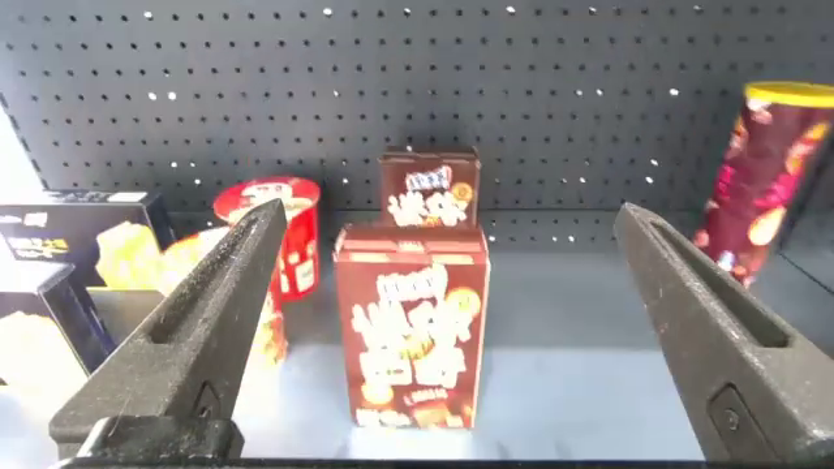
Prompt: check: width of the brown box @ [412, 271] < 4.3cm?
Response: Nope.

